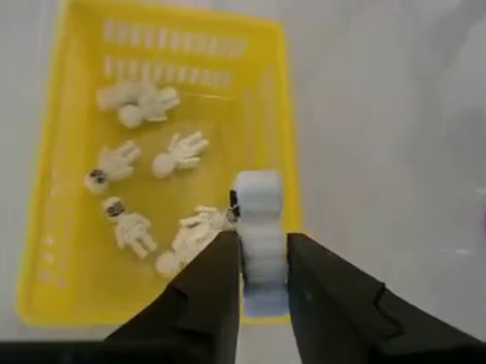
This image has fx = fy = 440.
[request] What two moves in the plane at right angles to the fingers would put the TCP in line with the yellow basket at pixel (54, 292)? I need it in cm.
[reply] 8.0 cm left and 4.9 cm down
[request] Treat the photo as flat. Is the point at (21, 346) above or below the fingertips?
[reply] below
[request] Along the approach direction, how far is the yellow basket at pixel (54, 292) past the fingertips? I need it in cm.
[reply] 5.2 cm
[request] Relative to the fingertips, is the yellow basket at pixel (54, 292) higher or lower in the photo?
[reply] lower
